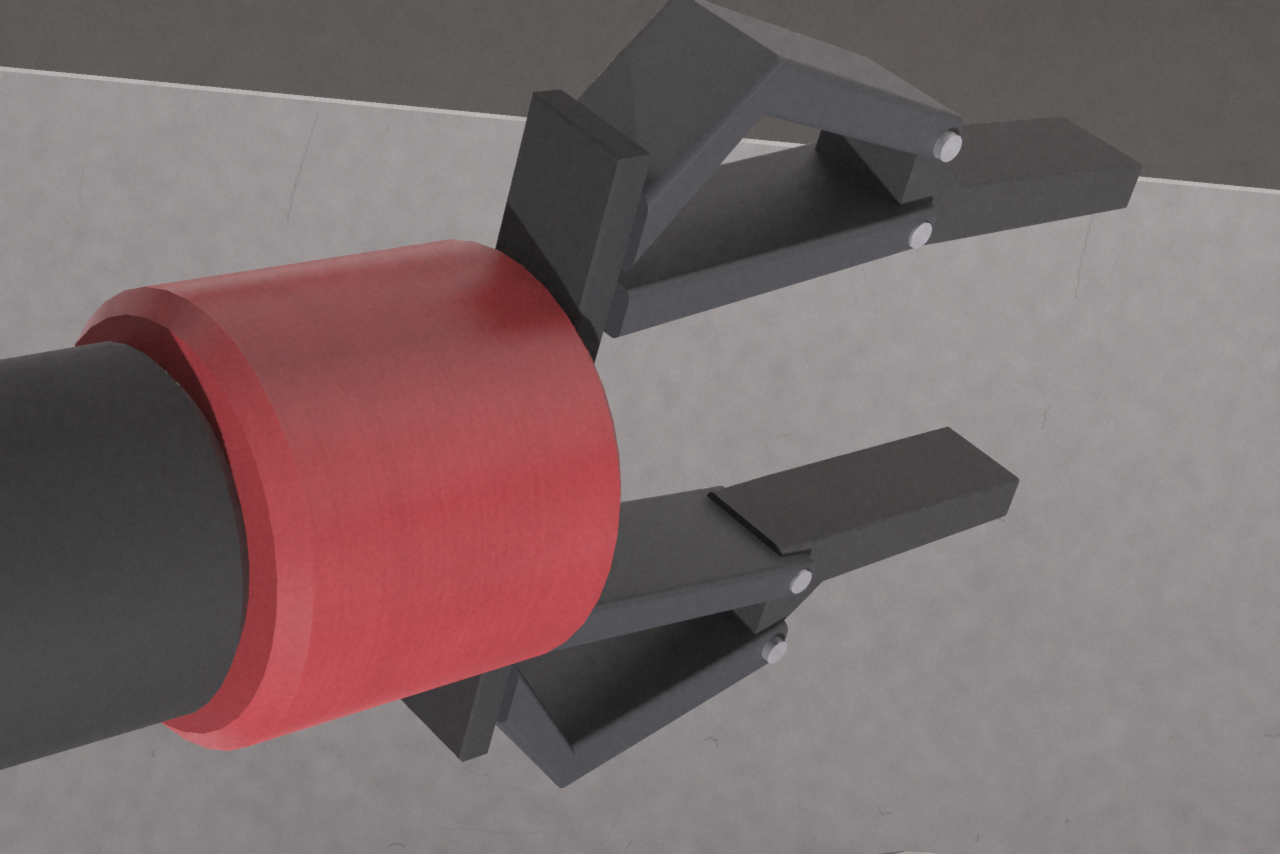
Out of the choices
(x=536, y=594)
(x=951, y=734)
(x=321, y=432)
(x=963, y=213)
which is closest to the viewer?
(x=321, y=432)

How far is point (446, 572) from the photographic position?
11.81 inches

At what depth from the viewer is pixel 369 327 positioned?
30.1 cm

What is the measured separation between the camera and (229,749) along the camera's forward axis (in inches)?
12.08

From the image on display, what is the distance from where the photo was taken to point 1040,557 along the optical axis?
0.664m

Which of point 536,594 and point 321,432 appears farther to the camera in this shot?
point 536,594

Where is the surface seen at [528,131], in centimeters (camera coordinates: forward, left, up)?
(32.4, 1.5, 4.1)

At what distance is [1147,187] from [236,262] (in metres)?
0.267

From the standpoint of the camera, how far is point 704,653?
1.302 ft

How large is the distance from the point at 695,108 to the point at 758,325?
35.8 cm

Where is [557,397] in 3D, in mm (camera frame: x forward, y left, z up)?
(312, 11, 4)

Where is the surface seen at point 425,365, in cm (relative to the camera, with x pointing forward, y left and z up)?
(30.1, 2.8, 0.8)

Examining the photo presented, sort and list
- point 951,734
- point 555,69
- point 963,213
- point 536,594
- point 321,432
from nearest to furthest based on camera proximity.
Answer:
point 321,432, point 536,594, point 963,213, point 951,734, point 555,69

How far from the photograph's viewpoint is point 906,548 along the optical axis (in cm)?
41.9

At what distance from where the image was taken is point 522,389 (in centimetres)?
30.9

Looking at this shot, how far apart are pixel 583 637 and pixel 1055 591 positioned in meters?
0.327

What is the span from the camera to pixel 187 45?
3.128 ft

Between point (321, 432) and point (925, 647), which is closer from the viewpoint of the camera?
point (321, 432)

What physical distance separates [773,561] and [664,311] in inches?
2.92

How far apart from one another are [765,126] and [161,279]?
36.5cm

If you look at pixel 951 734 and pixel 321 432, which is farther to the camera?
pixel 951 734

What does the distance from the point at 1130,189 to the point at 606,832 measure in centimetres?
30.5

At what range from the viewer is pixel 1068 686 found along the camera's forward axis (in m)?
0.657
